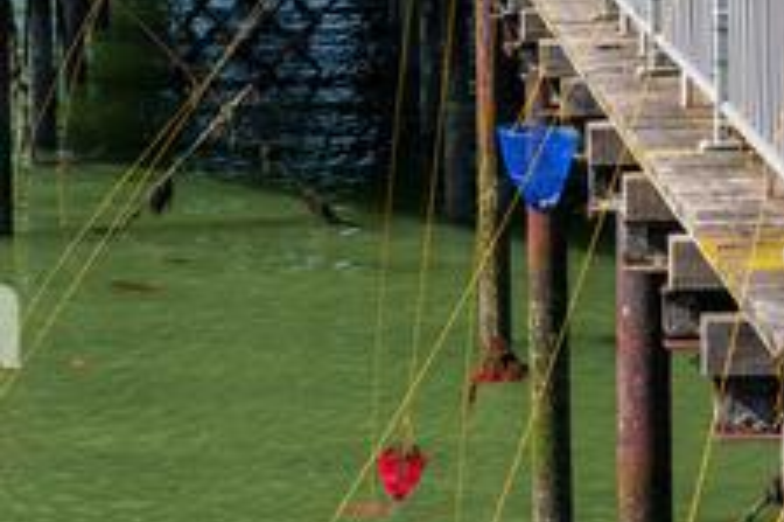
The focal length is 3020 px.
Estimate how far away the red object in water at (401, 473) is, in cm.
1637.5
